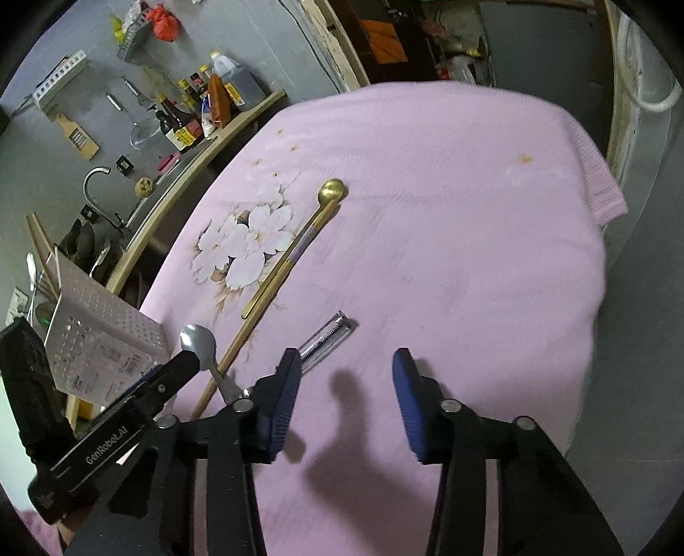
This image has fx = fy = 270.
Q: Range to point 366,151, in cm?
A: about 24.8 cm
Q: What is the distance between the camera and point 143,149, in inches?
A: about 29.3 in
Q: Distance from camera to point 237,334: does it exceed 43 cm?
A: no
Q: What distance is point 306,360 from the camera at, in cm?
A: about 15.7 cm
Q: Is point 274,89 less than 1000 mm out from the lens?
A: yes
